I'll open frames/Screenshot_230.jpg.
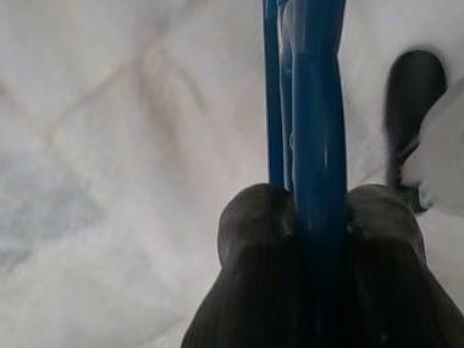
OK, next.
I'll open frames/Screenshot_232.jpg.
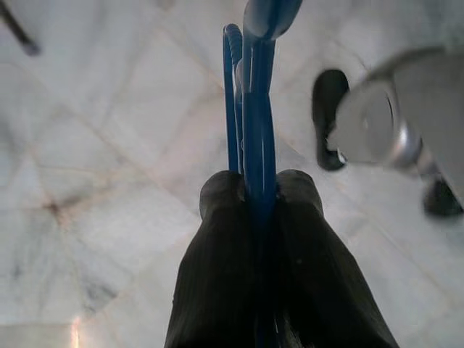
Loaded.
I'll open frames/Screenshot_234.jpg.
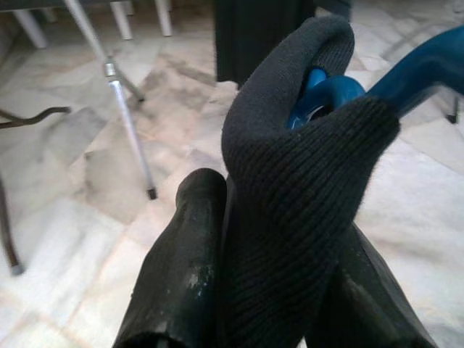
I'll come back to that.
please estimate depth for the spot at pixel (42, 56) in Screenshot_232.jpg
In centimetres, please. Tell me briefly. The depth is 58.9 centimetres.
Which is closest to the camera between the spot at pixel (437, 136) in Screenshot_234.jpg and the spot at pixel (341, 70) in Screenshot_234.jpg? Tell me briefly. The spot at pixel (341, 70) in Screenshot_234.jpg.
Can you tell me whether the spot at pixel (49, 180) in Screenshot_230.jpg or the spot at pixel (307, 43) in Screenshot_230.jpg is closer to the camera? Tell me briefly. The spot at pixel (307, 43) in Screenshot_230.jpg is nearer.
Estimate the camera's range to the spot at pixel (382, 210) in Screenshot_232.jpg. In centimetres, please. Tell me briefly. The spot at pixel (382, 210) in Screenshot_232.jpg sits about 58.8 centimetres away.
